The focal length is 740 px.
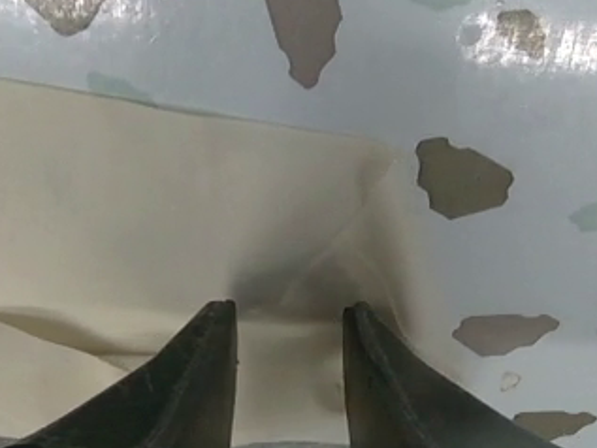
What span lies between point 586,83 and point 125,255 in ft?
0.302

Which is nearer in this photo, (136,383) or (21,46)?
(136,383)

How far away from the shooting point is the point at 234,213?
5.62 inches

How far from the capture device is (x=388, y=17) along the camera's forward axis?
0.120 metres

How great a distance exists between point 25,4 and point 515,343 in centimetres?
11.5

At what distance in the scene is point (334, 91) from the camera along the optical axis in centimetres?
12.8

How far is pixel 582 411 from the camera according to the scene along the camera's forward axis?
16.6 centimetres

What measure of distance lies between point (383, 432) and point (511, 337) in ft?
0.233

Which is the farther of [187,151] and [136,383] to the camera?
[187,151]

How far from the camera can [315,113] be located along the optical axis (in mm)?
130

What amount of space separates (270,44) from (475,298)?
6.6 cm

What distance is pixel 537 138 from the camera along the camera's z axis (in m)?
0.130

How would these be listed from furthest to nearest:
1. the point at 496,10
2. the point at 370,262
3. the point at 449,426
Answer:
1. the point at 370,262
2. the point at 496,10
3. the point at 449,426

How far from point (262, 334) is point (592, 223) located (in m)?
0.070

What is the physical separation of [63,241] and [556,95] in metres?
0.097

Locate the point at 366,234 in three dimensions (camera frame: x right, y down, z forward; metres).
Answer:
(0.013, 0.002, 0.143)

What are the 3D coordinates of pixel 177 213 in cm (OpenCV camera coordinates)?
(-2.3, -0.2, 14.3)

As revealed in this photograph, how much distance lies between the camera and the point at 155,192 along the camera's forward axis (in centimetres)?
14.1

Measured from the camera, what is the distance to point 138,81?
12.9 cm

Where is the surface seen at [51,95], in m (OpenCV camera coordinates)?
(-0.044, -0.023, 0.131)

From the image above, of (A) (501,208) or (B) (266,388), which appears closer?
(A) (501,208)

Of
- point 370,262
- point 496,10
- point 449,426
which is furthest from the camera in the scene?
point 370,262

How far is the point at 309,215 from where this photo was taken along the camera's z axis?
142mm
